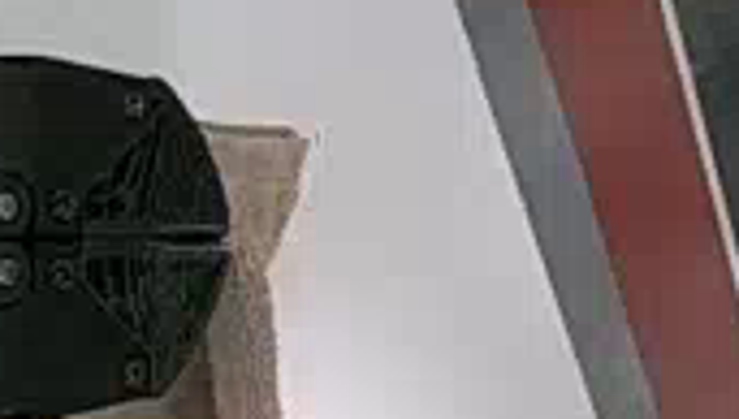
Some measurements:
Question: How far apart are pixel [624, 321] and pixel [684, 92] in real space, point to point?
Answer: 96.2 cm

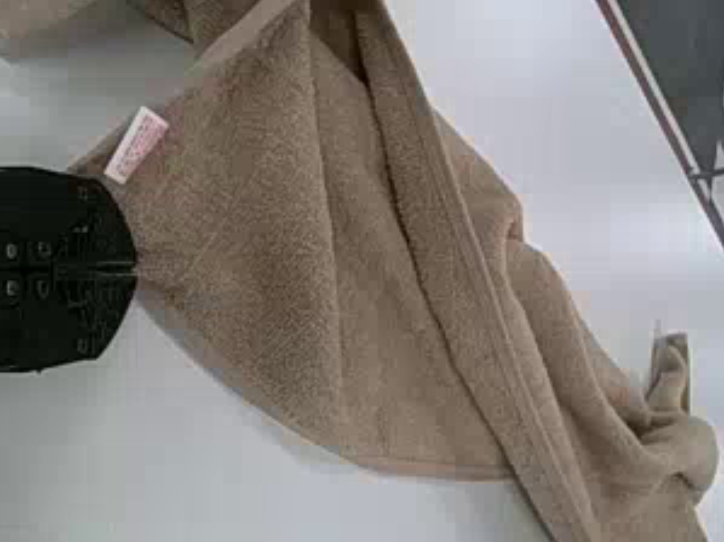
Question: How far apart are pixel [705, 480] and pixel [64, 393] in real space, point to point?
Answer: 49.5 cm

